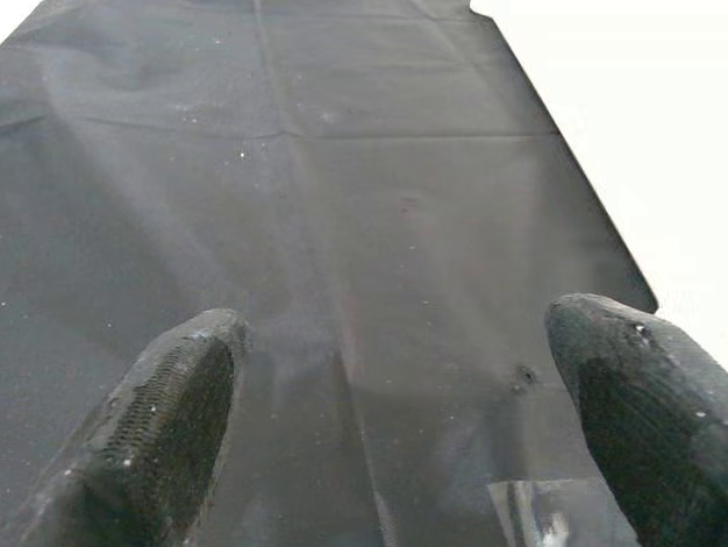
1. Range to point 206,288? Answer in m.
Its depth is about 0.193 metres.
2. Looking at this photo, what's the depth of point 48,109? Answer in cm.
27.2 centimetres, roughly.
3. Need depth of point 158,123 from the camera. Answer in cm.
27.6 centimetres or so.
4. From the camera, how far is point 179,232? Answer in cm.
That's 21.5 centimetres.
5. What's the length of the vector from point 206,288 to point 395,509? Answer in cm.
Around 11.0 centimetres, point to point.
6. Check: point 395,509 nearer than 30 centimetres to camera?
yes
